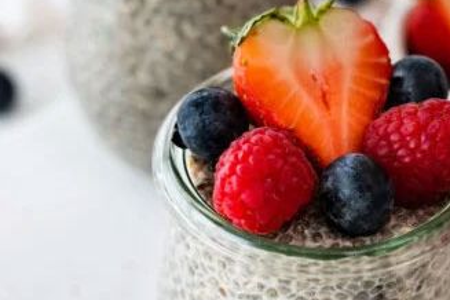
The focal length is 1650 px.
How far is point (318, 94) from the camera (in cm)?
32.5
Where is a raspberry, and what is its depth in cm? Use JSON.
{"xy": [424, 147], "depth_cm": 31.7}
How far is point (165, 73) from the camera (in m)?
0.42
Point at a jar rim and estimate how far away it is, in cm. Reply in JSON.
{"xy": [227, 231], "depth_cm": 31.6}
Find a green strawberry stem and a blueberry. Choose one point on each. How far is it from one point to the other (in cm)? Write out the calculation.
Green strawberry stem: pixel (299, 11), depth ≈ 32.4 cm
Blueberry: pixel (355, 196), depth ≈ 30.8 cm
Gap across the image ≈ 3.8 cm
Depth gap = 32.4 − 30.8 = 1.6 cm
Straight-line distance = √(gap across the image² + depth gap²) = √(3.8² + 1.6²) = 4.1 cm
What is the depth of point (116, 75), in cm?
42.7
